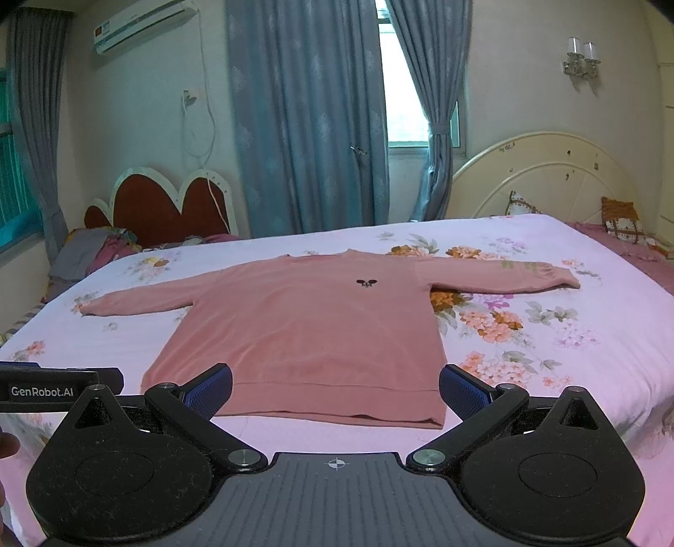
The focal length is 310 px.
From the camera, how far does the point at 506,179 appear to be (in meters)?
1.61

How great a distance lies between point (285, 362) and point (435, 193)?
4.874 ft

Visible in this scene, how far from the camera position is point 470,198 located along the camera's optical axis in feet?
5.58

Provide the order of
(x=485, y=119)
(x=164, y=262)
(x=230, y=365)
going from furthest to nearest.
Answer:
1. (x=485, y=119)
2. (x=164, y=262)
3. (x=230, y=365)

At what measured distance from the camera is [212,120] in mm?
1643

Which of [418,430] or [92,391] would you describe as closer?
[92,391]

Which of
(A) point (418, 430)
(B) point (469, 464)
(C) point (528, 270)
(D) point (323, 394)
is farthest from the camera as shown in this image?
(C) point (528, 270)

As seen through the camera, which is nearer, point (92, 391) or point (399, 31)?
point (92, 391)

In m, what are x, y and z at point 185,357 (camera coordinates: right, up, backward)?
(-0.255, -0.113, -0.481)

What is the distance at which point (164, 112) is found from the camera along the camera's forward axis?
1611 millimetres

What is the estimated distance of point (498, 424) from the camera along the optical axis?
0.07 meters

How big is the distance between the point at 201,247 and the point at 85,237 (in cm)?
144.2

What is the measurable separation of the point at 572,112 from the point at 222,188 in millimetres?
2334

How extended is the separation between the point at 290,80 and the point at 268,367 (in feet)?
5.29

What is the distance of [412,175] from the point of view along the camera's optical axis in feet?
5.73

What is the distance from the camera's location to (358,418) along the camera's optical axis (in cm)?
35.9

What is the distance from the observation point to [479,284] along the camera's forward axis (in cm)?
62.6

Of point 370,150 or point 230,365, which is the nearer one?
point 230,365

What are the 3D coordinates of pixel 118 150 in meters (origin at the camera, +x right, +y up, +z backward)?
(-1.602, 1.033, -1.721)

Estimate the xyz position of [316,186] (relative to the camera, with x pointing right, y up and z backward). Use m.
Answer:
(-0.121, 0.601, -1.736)

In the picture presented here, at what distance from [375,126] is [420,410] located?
5.039 feet

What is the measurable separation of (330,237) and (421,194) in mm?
980

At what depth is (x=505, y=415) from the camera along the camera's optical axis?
0.07 metres
